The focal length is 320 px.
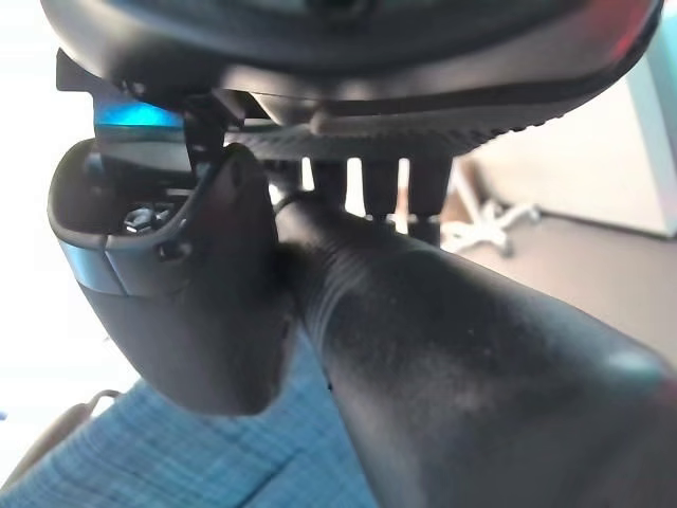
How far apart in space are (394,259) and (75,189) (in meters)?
0.066

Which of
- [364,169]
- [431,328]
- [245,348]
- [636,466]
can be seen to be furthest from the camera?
[364,169]

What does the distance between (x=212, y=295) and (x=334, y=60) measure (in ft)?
0.164

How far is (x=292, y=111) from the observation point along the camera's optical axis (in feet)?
0.219

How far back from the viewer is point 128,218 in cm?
6.1

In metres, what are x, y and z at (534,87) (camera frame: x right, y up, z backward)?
(0.034, 0.031, -0.056)

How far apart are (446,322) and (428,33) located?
0.144 feet

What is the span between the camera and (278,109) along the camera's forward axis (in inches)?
2.62

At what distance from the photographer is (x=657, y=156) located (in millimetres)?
860

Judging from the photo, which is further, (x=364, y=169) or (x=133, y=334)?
(x=364, y=169)

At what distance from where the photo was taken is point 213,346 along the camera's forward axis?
2.98 inches

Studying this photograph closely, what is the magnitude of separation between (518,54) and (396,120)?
0.024 metres

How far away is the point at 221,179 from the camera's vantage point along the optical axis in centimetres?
6.5

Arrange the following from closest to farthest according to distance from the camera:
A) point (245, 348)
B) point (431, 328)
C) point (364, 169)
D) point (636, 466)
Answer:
1. point (636, 466)
2. point (431, 328)
3. point (245, 348)
4. point (364, 169)

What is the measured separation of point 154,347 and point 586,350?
8.3 cm

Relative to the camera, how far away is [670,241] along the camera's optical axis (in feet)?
3.004

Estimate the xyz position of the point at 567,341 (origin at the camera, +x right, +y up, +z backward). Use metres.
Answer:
(0.035, -0.012, -0.048)

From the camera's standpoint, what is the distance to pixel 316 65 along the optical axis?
0.047 m

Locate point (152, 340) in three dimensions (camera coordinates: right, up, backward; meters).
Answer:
(-0.041, -0.017, -0.072)

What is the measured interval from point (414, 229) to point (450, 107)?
74mm

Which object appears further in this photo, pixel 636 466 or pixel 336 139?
pixel 336 139

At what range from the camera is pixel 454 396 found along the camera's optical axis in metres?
0.047
